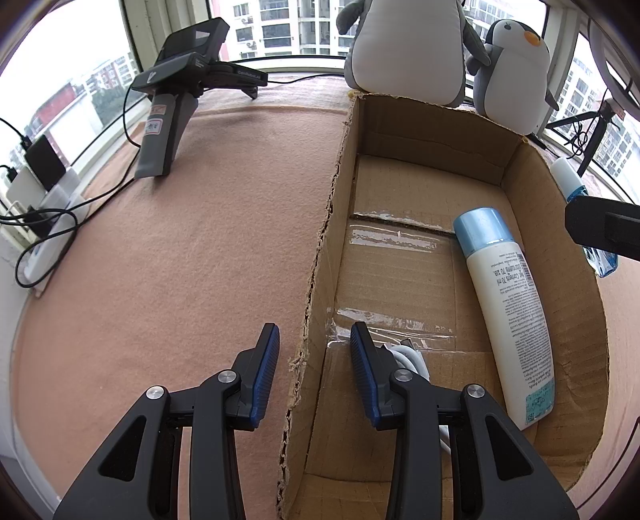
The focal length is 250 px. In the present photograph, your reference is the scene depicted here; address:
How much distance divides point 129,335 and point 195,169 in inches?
5.72

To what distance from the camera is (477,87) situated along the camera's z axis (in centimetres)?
22.6

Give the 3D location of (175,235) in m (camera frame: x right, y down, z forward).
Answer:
(-0.099, -0.021, 0.152)

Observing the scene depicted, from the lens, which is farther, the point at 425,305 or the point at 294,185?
the point at 294,185

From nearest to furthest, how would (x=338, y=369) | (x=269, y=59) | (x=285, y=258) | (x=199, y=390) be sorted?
(x=199, y=390) < (x=338, y=369) < (x=285, y=258) < (x=269, y=59)

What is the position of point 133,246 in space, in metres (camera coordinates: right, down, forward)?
(-0.139, -0.014, 0.149)

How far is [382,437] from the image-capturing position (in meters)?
0.091

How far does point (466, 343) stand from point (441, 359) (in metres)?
0.019

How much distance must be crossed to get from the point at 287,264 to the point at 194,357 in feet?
0.243

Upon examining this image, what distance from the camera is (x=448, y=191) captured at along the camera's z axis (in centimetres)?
16.1

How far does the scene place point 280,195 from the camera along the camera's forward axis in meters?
0.165

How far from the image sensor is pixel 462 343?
4.41 inches

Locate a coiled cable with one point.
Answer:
(412, 360)

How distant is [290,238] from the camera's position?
0.482ft

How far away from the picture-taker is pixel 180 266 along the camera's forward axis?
0.140 metres

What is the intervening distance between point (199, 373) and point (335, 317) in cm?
7.8

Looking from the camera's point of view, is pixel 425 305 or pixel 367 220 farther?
pixel 367 220

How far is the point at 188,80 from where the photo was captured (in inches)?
6.06
